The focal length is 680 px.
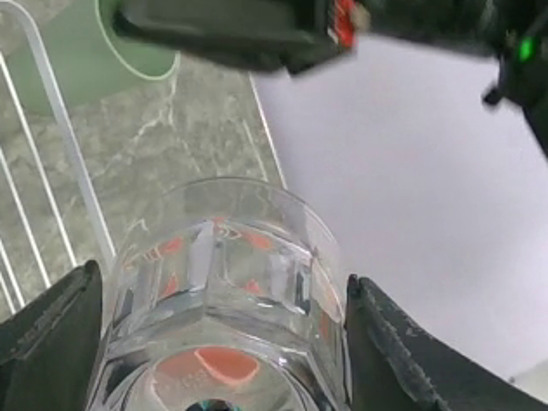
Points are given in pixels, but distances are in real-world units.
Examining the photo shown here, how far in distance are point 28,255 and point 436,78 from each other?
1.723 feet

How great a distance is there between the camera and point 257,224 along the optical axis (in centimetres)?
14.8

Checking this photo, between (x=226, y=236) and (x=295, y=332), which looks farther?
(x=226, y=236)

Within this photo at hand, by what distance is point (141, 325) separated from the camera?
0.384 feet

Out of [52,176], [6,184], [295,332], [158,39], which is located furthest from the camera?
[52,176]

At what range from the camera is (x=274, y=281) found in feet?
0.43

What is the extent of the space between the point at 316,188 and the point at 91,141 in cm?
38.7

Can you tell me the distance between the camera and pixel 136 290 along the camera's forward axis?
0.13 m

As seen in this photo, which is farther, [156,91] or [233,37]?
[156,91]

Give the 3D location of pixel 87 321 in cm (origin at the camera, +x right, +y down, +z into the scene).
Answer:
(-3.4, 2.1, 12.2)

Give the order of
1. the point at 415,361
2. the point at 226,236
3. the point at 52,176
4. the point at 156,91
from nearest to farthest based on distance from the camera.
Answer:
1. the point at 415,361
2. the point at 226,236
3. the point at 52,176
4. the point at 156,91

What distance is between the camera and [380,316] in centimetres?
11.6

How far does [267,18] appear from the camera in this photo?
0.27 m

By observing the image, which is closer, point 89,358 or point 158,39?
point 89,358

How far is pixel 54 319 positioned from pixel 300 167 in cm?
83.4

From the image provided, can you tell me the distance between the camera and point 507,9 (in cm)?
32.7

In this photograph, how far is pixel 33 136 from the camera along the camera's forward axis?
56.8 cm

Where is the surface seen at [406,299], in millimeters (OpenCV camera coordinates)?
(175, 124, 902)

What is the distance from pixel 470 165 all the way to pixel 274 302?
2.440 ft

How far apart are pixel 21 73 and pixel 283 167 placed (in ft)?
1.50

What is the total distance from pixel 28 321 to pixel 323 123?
0.82 metres

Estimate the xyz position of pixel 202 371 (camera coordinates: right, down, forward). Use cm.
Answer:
(-1.2, 2.8, 11.6)

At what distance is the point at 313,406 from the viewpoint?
4.65 inches
